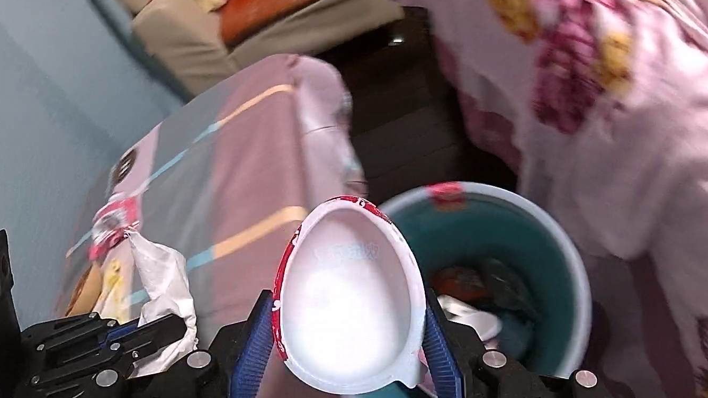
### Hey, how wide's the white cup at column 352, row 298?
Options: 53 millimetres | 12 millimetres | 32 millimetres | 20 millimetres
53 millimetres

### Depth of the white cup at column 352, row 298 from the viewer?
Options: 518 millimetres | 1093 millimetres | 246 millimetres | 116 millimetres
116 millimetres

